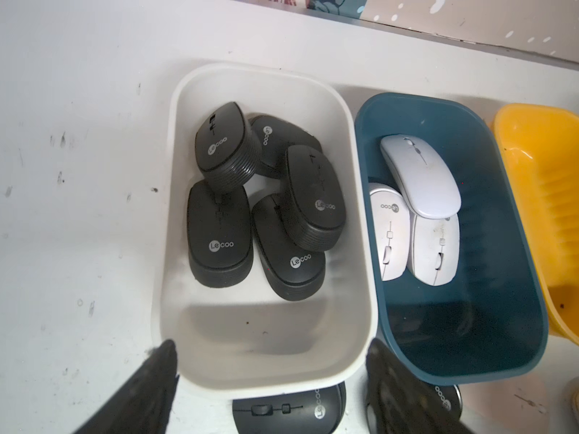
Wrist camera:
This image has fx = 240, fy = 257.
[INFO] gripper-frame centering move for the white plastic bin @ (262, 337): Left: 1 cm, then down: 11 cm
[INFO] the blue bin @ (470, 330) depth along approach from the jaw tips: 11 cm
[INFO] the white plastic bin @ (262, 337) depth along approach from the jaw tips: 9 cm
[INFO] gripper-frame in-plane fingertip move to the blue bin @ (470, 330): Right: 21 cm, then down: 13 cm
